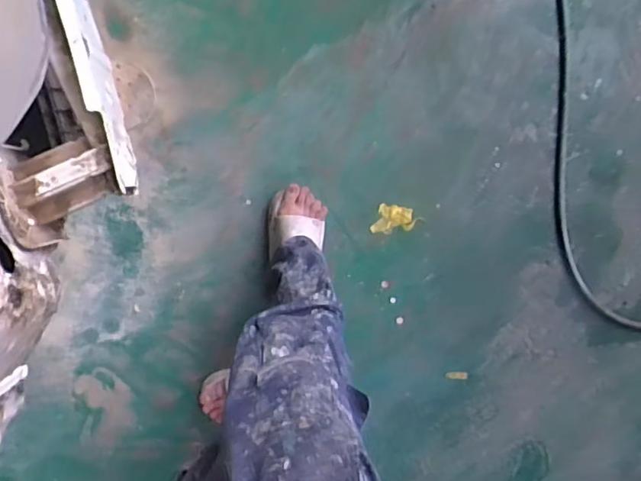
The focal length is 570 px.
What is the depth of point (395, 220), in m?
1.253
